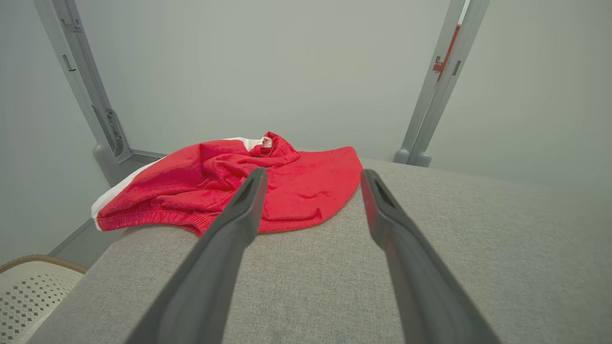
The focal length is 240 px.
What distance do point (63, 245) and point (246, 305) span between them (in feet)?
2.374

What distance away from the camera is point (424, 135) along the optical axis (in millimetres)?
667

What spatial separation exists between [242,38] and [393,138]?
506mm

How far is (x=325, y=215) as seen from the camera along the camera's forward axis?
10.96 inches

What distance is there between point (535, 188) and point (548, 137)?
357 mm

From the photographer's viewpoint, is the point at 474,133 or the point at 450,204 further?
the point at 474,133

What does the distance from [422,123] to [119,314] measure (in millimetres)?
713

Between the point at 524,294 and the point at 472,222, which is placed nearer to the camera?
the point at 524,294

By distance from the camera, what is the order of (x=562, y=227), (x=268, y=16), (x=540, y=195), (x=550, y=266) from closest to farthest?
(x=550, y=266) → (x=562, y=227) → (x=540, y=195) → (x=268, y=16)

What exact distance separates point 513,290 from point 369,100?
519 mm

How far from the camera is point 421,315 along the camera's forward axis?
55 mm

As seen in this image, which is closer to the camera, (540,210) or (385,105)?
(540,210)

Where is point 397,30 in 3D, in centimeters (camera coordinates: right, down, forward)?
(21.0, -30.8, 53.9)

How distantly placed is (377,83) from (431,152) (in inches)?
10.72

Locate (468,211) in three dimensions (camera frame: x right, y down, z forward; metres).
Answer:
(0.220, 0.069, 0.311)

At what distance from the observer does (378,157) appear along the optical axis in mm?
732

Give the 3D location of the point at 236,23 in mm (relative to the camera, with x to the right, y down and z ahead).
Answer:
(-182, -359, 595)

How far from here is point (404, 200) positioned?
321 millimetres

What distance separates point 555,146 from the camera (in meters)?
0.603

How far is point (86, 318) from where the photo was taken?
0.189 m

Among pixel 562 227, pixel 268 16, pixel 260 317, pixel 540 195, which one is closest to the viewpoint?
pixel 260 317

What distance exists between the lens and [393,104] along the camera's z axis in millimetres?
637

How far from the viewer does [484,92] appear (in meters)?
0.575
